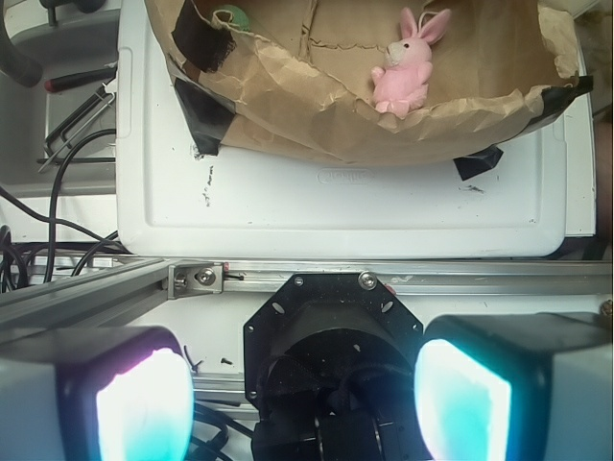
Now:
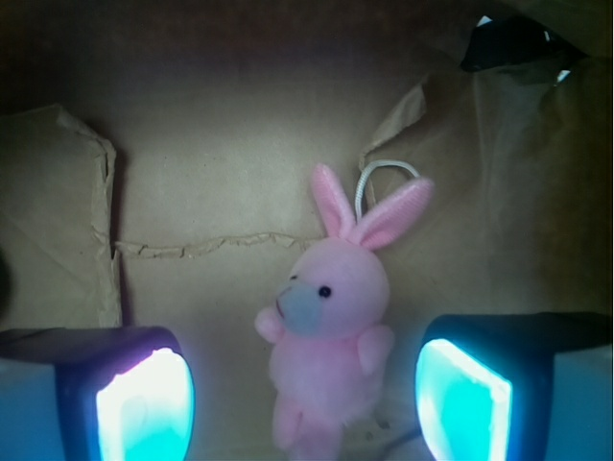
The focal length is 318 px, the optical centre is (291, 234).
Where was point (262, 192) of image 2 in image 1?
[375, 26]
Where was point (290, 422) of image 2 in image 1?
[385, 104]
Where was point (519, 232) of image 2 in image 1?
[492, 54]
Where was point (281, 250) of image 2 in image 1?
[381, 51]
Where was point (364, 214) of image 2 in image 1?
[422, 27]
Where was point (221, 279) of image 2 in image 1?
[352, 60]
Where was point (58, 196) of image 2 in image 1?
[284, 14]
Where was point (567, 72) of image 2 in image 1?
out of view
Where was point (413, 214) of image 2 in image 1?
[443, 25]
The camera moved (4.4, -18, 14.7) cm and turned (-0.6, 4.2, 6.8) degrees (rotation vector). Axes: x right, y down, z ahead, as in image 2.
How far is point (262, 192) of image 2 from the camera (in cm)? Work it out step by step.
Match in image 1: (375, 26)
Lens distortion: too large to triangulate
Depth ≈ 13.0 cm
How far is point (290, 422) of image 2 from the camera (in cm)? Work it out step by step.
Match in image 1: (385, 104)
Lens distortion: small
Without the rotation = (385, 104) rotated by (0.6, -4.2, -6.8) degrees = (345, 94)
Disparity in y = 94 - 422 = -328 px
Pixels from centre = 94 - 234 = -140 px
Depth = (focal length × move down - pixels from centre × move ahead) / disparity = (318 × (-18) - (-140) × 14.7) / (-328) = (-5724 - (-2058)) / (-328) = -3666 / (-328) = 11.2 cm
